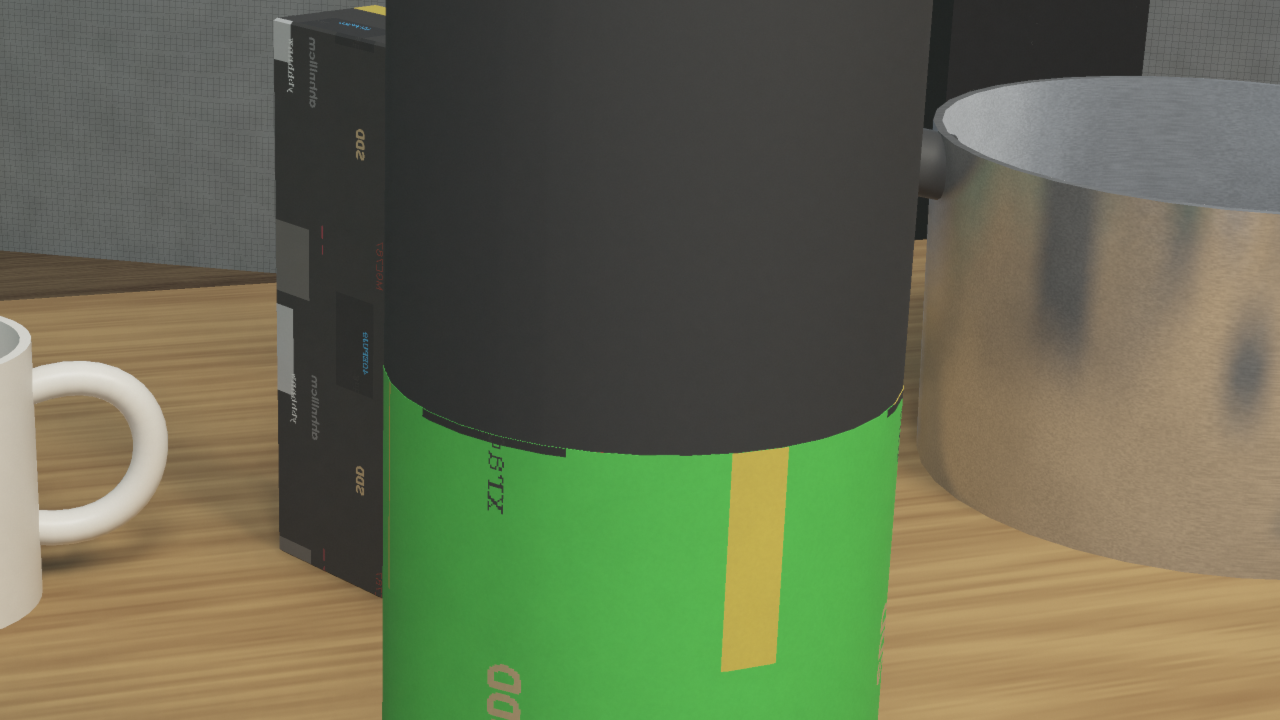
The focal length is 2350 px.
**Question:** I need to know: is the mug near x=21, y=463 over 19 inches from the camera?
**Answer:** yes

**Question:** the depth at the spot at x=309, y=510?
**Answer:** The depth is 27.2 inches.

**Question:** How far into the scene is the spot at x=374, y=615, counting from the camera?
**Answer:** It's about 26.2 inches away.

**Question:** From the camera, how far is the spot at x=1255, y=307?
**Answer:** Close to 27.0 inches.

